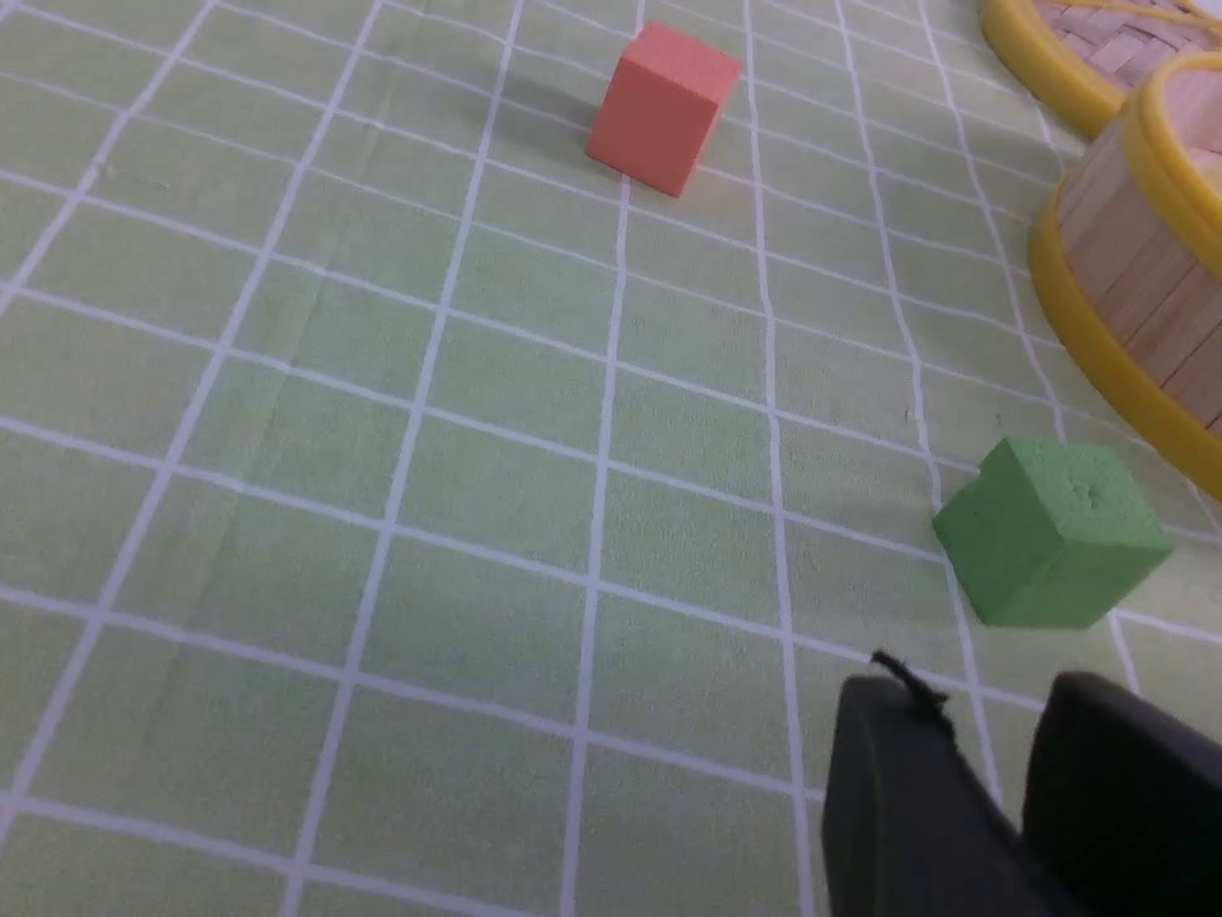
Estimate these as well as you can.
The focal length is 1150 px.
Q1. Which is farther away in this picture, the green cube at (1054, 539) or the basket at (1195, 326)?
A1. The basket.

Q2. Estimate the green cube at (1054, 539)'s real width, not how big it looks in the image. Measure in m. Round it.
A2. 0.05 m.

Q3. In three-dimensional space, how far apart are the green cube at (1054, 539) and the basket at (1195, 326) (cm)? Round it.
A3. 13 cm.

